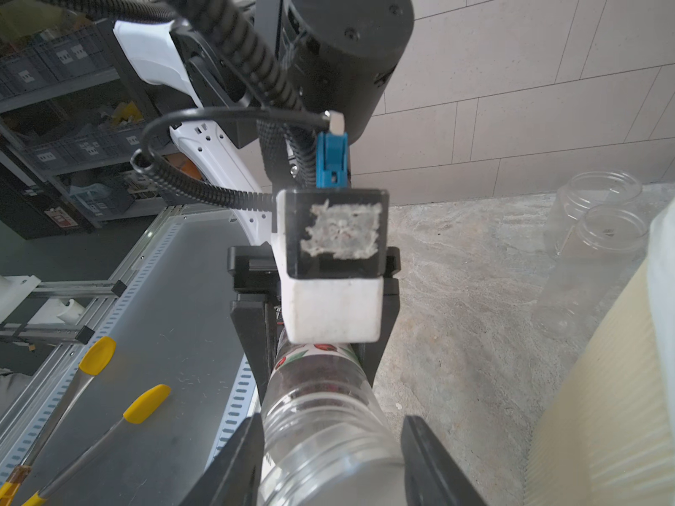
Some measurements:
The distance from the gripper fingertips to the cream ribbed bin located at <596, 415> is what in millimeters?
194 millimeters

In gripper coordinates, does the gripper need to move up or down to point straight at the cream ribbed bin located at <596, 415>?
down

